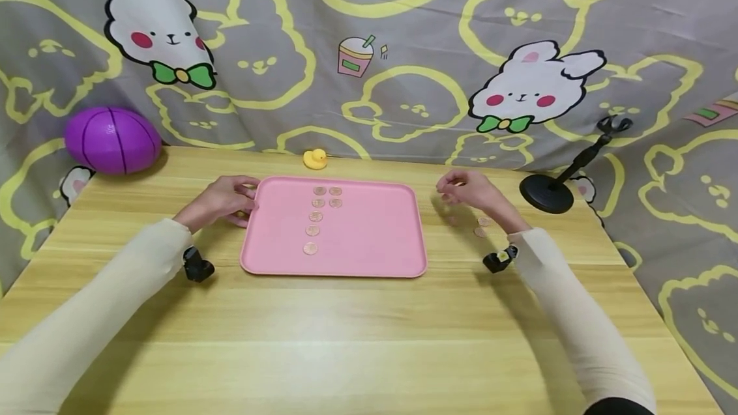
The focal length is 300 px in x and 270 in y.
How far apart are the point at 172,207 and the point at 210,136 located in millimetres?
179

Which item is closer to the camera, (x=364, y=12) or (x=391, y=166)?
(x=364, y=12)

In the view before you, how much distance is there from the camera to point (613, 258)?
606 mm

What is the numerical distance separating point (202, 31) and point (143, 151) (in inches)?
9.84

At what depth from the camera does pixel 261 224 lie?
0.522m

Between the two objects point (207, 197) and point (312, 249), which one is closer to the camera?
point (207, 197)

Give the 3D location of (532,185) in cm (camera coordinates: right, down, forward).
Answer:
(36.1, -5.3, 67.4)

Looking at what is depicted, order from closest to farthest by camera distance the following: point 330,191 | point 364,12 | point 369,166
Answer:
point 364,12 → point 330,191 → point 369,166

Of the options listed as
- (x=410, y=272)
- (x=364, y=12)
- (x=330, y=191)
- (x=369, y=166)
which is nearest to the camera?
(x=364, y=12)

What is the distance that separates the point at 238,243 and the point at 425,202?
361 mm

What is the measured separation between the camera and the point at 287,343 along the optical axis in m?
0.419

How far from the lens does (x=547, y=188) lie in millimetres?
667

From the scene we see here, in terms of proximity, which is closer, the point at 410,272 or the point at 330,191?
the point at 410,272

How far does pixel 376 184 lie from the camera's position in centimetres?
62.4

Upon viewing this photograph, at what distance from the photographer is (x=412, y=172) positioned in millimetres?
670

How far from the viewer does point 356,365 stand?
1.343 ft

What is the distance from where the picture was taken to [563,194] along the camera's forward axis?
66.6 centimetres

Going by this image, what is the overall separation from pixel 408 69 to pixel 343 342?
1.564 ft

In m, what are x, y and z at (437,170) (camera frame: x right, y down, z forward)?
(0.155, -0.094, 0.689)

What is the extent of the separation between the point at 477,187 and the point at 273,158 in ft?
1.369

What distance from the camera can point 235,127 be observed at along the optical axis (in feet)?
1.897

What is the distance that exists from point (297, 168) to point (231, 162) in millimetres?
145

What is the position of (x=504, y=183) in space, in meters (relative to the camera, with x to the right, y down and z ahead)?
(0.309, -0.061, 0.695)
